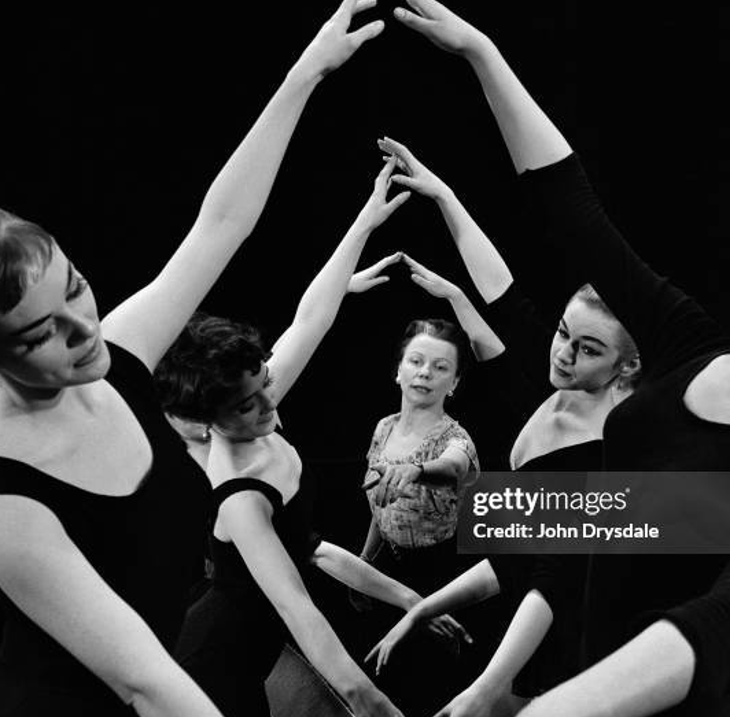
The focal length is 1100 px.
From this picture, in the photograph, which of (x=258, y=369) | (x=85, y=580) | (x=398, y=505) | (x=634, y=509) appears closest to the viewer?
(x=85, y=580)

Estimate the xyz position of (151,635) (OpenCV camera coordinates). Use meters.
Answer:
(-0.21, 0.28, 1.10)

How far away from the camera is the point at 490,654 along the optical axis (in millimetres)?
3364

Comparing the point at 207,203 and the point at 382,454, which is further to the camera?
the point at 382,454

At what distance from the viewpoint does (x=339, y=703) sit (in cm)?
257

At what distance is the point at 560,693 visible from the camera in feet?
3.00

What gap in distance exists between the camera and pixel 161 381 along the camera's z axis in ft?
6.81

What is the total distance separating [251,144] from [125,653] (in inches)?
29.7

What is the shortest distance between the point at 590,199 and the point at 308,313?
1.04 meters

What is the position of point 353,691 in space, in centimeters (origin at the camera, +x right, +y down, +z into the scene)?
(-2, 66, 216)

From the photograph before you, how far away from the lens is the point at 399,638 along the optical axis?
8.94 feet

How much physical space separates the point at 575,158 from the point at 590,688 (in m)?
0.87

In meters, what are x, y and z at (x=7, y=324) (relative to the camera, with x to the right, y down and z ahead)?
(-0.38, -0.04, 1.18)

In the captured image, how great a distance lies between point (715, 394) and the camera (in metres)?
1.41

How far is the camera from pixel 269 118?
5.09 feet

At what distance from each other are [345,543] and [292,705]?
1707 mm

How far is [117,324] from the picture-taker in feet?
4.75

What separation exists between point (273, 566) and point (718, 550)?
1053 mm

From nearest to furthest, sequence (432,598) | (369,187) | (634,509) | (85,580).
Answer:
(85,580) < (634,509) < (432,598) < (369,187)

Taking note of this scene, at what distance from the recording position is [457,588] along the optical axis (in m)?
2.79

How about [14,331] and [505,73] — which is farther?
[505,73]

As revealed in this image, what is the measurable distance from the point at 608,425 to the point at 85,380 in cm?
71

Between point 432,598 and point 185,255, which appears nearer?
point 185,255
